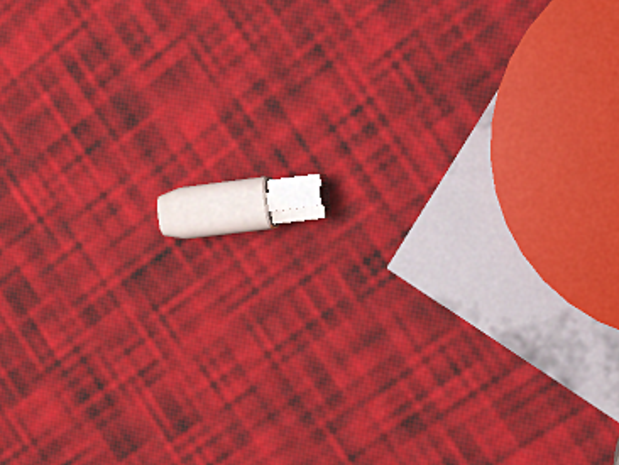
> Please report the distance between the lens and the plug near <242, 205>. Round it. Write numbers in words.
twenty-seven centimetres
> Please report the distance between the lens and the point at <203, 76>. Round it. Write numbers in words.
twenty-nine centimetres
> Please report the distance between the lens and the point at <295, 289>. Round it. Write numbers in words.
twenty-eight centimetres
> Please report the distance between the lens and the point at <19, 406>. Round it. Write numbers in words.
thirty-one centimetres
> Please report the distance between the lens and the point at <87, 44>. Round it. Write numbers in words.
thirty centimetres
> Please report the distance between the lens and the point at <386, 284>. Round it. Write numbers in words.
twenty-eight centimetres
> Estimate, in the real 3D scene, the distance from the point at <151, 283> to the plug near <242, 205>. Round it. Write numbers in words.
four centimetres
